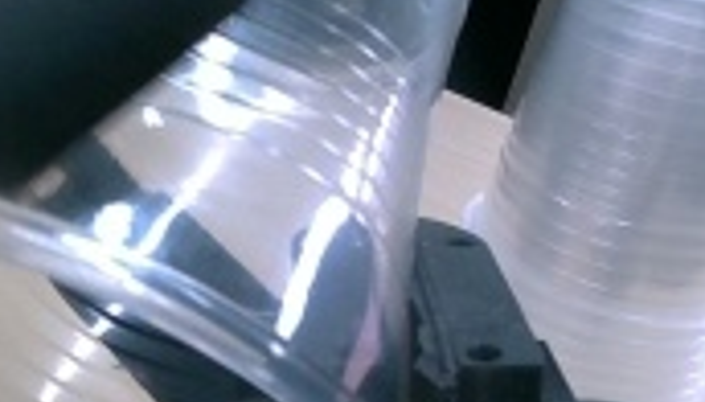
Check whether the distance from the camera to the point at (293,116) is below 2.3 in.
no
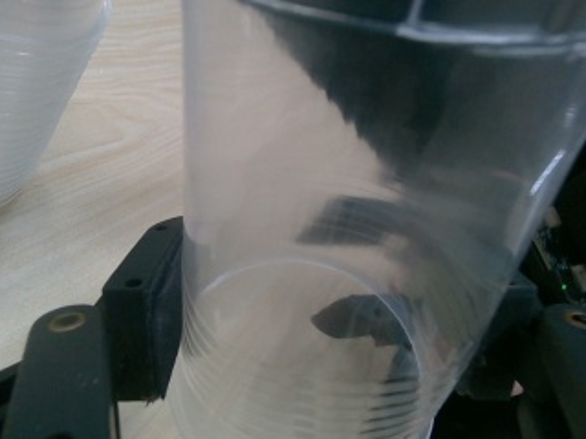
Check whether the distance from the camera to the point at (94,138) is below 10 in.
yes
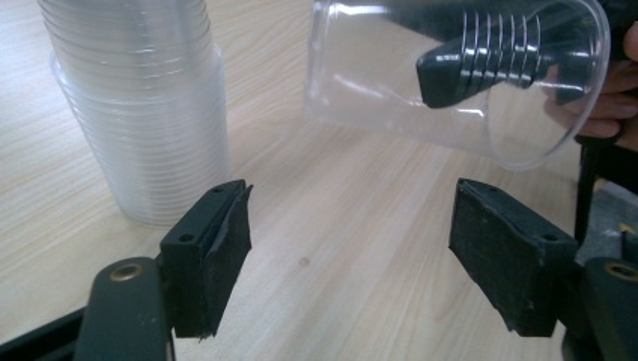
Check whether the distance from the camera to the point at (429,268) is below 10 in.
yes
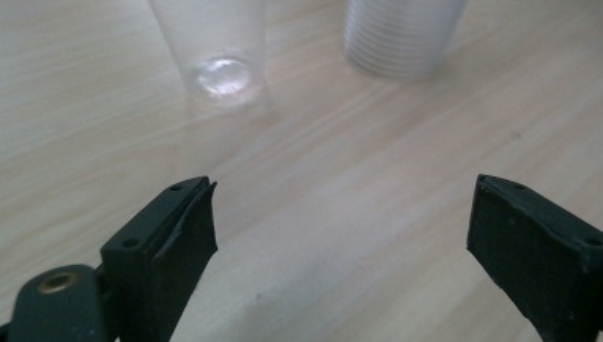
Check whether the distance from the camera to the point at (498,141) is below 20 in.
yes
